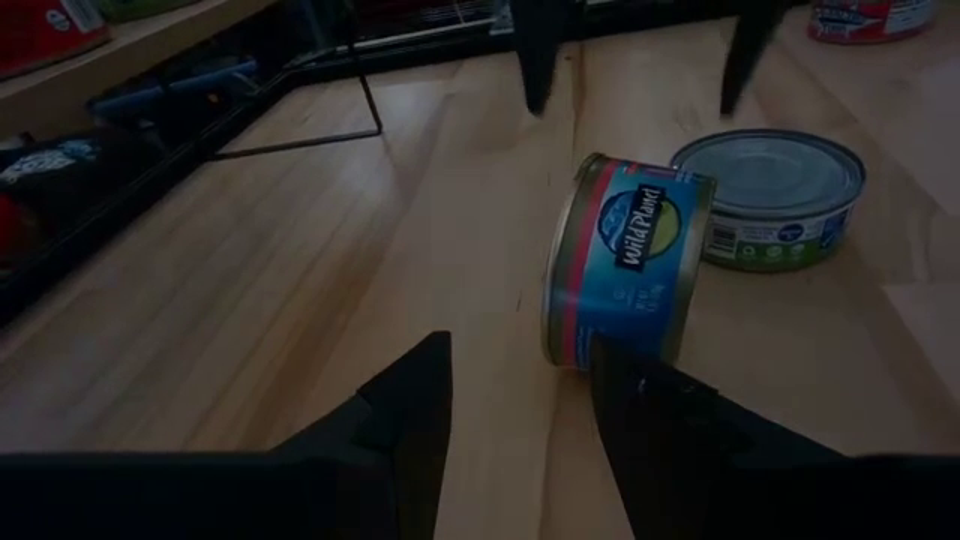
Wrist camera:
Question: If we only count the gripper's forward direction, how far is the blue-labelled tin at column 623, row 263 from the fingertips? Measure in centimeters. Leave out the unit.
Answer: 4.8

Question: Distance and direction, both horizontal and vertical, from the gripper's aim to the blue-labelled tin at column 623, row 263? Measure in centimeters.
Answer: 3.3 right and 0.7 up

